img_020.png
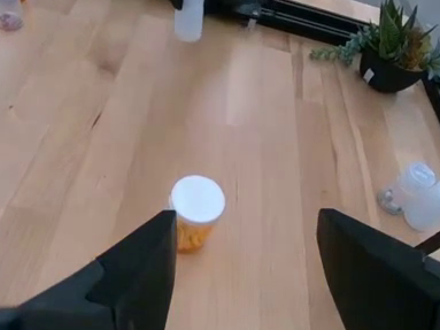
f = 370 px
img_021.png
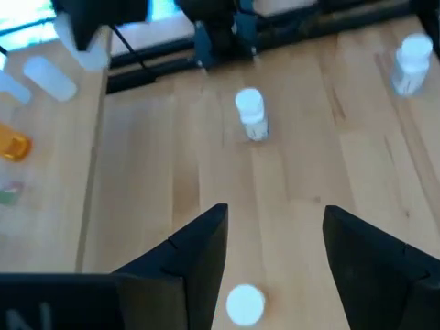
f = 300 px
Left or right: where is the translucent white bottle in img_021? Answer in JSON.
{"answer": "left"}
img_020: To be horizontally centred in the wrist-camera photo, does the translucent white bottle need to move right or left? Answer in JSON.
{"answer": "left"}
